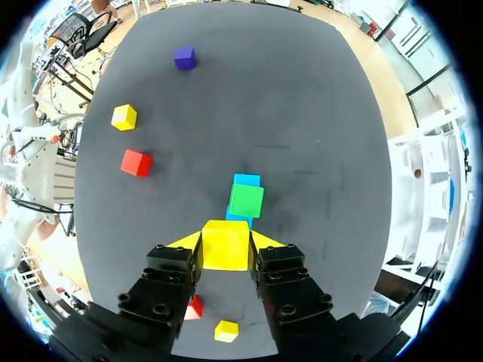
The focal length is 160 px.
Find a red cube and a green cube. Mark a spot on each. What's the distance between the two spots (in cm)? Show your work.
Red cube: pixel (136, 164), depth: about 17.9 cm
Green cube: pixel (245, 197), depth: about 15.0 cm
Offset across the image: about 13.9 cm
Depth offset = 17.9 - 15.0 = 2.9 cm
Distance = sqrt(offset across the image^2 + depth offset^2) = sqrt(13.9^2 + 2.9^2) = 14.2 cm
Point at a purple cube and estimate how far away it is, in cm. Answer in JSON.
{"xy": [185, 58], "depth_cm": 20.0}
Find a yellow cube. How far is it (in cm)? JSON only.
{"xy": [124, 115], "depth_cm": 18.4}
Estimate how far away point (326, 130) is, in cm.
21.8
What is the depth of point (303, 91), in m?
0.224
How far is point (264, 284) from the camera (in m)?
0.062
